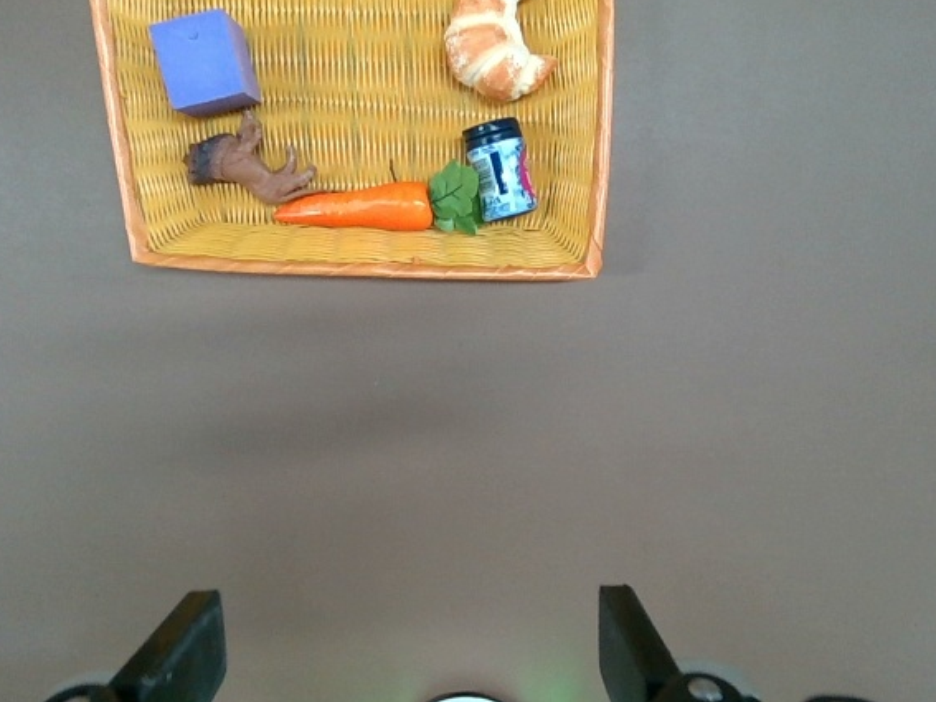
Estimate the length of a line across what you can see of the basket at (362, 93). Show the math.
True size ≈ 39.5 cm
Edges: (109, 123), (609, 123)
Size in the image = 609 − 109 = 500 px
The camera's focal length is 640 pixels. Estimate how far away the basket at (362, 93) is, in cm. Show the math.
Distance = focal length × true size ÷ size in the image = 640 × 39.5 ÷ 500 = 50.6 cm
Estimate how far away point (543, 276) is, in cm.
54.4
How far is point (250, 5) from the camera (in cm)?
53.7
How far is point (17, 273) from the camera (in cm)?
59.8
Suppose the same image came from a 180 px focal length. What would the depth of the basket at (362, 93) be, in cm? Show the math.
Distance = focal length × true size ÷ size in the image = 180 × 39.5 ÷ 500 = 14.2 cm
